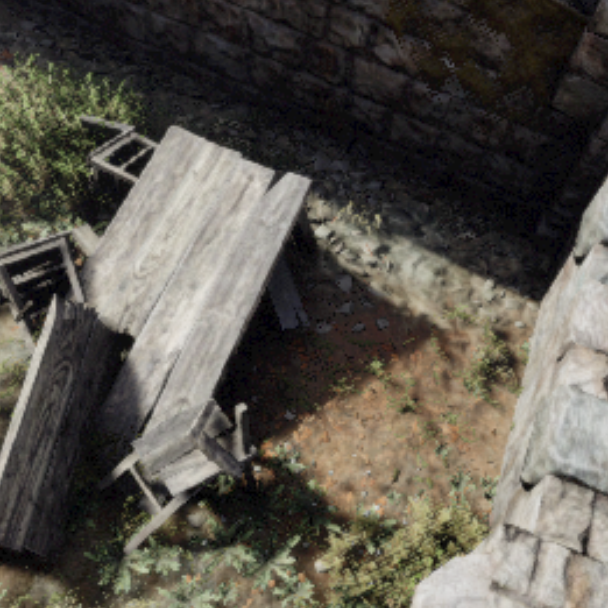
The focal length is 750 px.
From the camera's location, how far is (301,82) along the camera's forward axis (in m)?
8.30

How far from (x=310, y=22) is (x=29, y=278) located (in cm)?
361

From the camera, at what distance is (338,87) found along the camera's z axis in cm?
813

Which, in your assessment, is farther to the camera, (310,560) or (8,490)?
(310,560)

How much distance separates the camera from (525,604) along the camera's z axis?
4.30 meters

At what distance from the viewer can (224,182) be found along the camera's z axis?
6752 millimetres

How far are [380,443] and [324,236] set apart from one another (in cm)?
234

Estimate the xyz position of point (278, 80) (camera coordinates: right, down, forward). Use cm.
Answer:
(-21, -245, 842)

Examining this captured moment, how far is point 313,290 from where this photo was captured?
734 centimetres

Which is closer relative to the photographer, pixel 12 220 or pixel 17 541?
pixel 17 541

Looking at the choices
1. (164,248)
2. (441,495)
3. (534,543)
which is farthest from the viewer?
(164,248)

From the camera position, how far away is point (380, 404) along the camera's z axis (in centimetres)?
666

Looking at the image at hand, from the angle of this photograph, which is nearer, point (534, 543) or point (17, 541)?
point (534, 543)

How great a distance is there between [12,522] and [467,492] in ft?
11.0

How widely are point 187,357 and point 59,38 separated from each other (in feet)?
15.2

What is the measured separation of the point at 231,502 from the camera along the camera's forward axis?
19.6ft

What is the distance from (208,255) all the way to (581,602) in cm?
398

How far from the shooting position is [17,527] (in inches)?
210

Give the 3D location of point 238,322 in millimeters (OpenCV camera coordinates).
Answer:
(-465, 150, 6242)

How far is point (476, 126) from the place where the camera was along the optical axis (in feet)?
25.1

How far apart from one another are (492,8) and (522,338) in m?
3.19

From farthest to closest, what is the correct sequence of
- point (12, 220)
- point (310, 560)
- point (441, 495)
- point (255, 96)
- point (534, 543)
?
point (255, 96) > point (12, 220) > point (441, 495) > point (310, 560) > point (534, 543)

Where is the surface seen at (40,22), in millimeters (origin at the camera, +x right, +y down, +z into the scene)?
(-2776, -3115, 9057)
